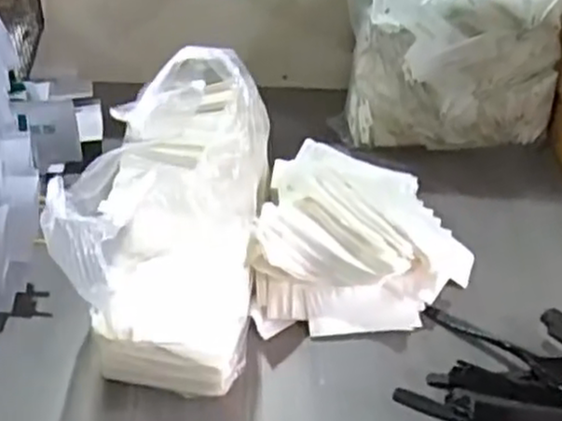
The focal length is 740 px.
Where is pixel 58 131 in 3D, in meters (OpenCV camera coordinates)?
(-0.214, -0.076, 0.701)

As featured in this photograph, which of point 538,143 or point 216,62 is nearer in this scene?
point 216,62

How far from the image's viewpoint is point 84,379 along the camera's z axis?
569 millimetres

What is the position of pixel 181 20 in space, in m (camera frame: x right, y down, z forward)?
(-0.117, -0.222, 0.861)

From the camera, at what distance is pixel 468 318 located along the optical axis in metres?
0.65

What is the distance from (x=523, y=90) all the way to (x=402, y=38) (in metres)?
0.16

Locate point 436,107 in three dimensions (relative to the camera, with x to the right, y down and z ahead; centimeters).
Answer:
(17.2, -11.4, 82.3)

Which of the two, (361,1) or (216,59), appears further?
(361,1)

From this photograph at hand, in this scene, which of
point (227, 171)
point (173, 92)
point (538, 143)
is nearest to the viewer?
point (227, 171)

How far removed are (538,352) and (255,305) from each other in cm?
24.3

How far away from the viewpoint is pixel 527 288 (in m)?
0.70

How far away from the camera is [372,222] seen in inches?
25.21

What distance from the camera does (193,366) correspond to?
1.710ft

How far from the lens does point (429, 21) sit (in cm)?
76.0

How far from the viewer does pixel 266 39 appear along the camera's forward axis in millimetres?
876

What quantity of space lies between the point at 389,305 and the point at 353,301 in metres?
0.03

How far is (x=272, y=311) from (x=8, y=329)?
218 mm

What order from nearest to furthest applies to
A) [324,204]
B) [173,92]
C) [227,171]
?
[227,171], [173,92], [324,204]

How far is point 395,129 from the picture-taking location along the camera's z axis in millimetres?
824

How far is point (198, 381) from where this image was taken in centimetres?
53.3

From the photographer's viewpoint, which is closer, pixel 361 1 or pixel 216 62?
pixel 216 62

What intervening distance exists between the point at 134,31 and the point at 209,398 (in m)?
0.48

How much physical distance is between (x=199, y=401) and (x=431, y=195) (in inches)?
13.50
